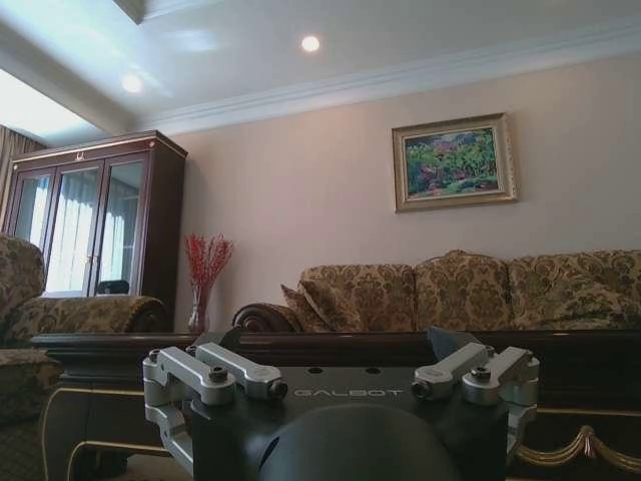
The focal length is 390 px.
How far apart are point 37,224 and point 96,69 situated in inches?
56.18

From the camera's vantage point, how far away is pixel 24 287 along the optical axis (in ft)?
5.711

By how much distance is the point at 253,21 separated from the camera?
8.449 feet

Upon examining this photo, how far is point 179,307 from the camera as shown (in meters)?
3.163

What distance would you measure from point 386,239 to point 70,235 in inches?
99.81

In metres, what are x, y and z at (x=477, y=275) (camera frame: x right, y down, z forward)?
(0.949, 0.184, 2.277)

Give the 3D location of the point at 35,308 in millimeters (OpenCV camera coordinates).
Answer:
(-1208, 280, 1683)

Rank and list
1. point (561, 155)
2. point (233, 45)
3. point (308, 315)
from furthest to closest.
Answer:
point (233, 45) > point (561, 155) > point (308, 315)

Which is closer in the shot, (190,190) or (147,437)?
(147,437)

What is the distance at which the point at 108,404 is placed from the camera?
0.731 m

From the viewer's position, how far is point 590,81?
259.9cm

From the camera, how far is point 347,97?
10.257ft

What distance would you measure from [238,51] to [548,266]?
8.226 ft

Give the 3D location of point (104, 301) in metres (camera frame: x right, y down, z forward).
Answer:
(-0.846, 0.232, 1.571)

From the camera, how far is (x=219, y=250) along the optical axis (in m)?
3.069

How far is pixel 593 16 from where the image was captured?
8.306ft

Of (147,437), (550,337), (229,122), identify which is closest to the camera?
(550,337)

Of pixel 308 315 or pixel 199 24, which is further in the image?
pixel 199 24

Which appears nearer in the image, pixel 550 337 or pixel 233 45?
pixel 550 337

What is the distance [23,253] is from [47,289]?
5.163ft

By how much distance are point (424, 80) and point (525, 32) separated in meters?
0.719

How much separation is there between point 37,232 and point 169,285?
4.271ft

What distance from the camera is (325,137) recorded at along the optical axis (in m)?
3.106
